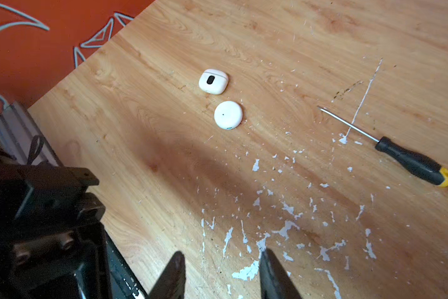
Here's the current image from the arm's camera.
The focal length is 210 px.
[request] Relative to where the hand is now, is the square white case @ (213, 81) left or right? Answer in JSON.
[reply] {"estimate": "left"}
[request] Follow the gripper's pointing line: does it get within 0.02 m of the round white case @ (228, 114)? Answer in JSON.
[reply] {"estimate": false}
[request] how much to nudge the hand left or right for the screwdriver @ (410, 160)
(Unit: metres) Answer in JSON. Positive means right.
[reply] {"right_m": 0.25}
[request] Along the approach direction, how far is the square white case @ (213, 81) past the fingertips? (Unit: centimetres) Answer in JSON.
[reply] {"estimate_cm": 33}
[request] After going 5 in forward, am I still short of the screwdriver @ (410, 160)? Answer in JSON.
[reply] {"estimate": true}
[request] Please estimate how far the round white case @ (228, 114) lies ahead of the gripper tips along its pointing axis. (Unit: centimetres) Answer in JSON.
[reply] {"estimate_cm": 28}
